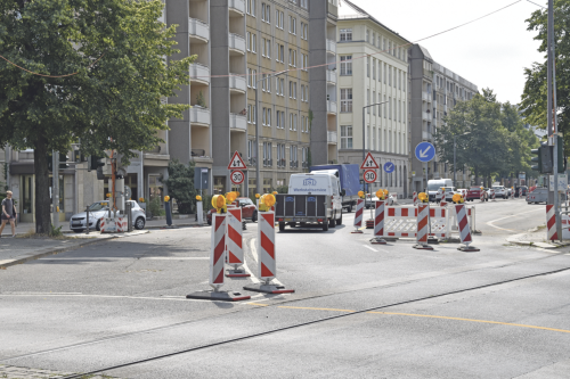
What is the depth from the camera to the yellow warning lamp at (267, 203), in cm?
1246.1
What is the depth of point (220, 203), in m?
12.055
